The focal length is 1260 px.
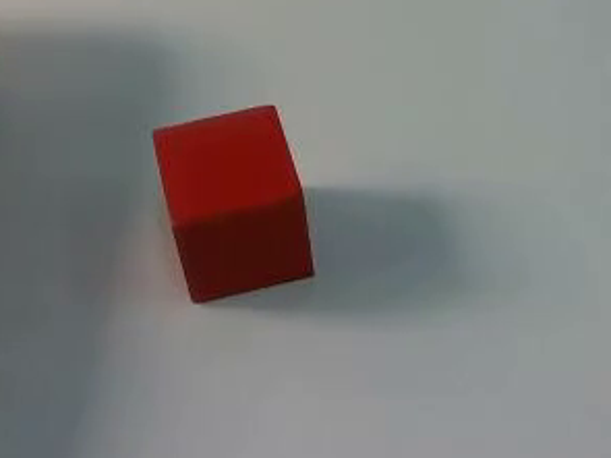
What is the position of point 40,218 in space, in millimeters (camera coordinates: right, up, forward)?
(-110, 4, 530)

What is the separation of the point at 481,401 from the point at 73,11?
292mm

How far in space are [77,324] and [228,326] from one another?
59mm

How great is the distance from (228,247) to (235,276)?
0.062 feet

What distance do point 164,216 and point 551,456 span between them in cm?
18.8

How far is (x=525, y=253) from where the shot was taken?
496mm

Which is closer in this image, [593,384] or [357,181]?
[593,384]

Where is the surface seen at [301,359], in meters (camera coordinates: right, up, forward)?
(-0.002, -0.049, 0.473)

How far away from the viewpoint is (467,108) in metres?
0.551

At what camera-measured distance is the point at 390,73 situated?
0.570 m

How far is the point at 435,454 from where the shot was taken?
0.442 m

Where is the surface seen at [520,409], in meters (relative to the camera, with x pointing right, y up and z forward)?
(0.077, -0.065, 0.451)

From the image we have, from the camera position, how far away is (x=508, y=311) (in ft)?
1.571

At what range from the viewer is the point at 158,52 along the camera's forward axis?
23.31 inches

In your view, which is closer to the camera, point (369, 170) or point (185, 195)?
point (185, 195)

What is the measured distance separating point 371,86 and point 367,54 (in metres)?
0.021

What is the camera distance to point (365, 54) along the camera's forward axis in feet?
1.901

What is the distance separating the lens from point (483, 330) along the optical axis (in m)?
0.474

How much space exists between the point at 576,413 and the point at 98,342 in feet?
0.594

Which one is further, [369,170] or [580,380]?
[369,170]

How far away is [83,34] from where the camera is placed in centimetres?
60.5
